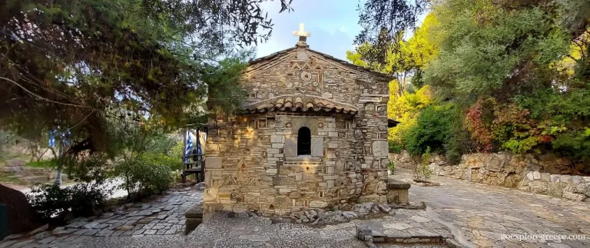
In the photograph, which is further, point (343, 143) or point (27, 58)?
point (343, 143)

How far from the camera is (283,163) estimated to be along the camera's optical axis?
248 inches

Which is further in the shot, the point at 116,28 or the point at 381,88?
the point at 381,88

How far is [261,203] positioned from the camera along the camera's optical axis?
20.8 feet

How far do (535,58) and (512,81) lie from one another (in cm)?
115

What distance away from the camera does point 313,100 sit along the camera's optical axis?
265 inches

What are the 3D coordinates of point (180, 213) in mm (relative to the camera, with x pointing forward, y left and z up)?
(7930, 3226, -2542)

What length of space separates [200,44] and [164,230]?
14.4 ft

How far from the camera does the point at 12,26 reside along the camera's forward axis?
3.55 meters

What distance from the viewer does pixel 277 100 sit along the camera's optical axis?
6.41 meters

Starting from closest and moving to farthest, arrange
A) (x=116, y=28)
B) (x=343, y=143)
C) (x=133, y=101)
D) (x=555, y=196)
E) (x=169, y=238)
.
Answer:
(x=116, y=28), (x=133, y=101), (x=169, y=238), (x=343, y=143), (x=555, y=196)

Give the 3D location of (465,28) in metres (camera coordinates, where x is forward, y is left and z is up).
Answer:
(10.04, -6.12, 3.44)

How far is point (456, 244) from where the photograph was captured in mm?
4531

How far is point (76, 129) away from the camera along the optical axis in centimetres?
590

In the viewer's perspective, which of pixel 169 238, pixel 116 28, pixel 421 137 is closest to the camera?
pixel 116 28

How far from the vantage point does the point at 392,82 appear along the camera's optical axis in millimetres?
18922

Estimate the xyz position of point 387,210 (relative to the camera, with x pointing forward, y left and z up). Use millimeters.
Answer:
(6512, -2150, -2016)

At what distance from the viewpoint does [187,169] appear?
42.6ft

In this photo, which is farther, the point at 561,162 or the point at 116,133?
the point at 561,162

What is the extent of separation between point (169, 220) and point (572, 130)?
11.9 m

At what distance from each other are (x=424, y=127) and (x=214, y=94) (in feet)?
40.6

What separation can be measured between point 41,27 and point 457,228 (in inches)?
292

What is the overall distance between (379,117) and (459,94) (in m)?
6.13
